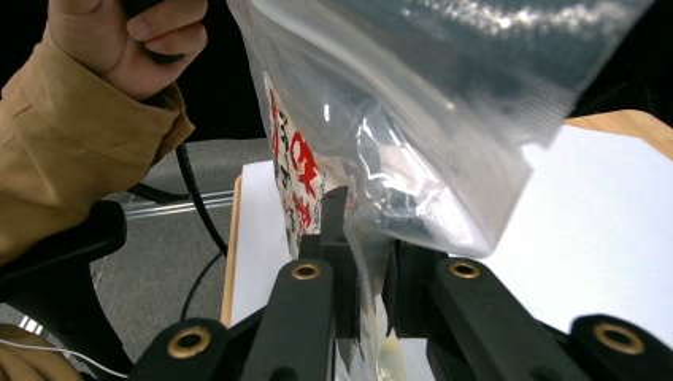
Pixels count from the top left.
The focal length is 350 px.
Input: Which of point <249, 243> and point <651, 50> is at the greater distance from the camera? Format: JSON
Output: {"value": "point <651, 50>"}
Input: Which of point <137, 250> and point <42, 364> is at the greater distance from the camera? Format: JSON
Output: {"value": "point <137, 250>"}
Input: Which of point <140, 226> and point <457, 353> is at the greater distance from the camera? Format: JSON
Output: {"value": "point <140, 226>"}
Input: What's the range from the camera to point <564, 278> (meters)? Format: JSON
Output: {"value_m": 0.300}
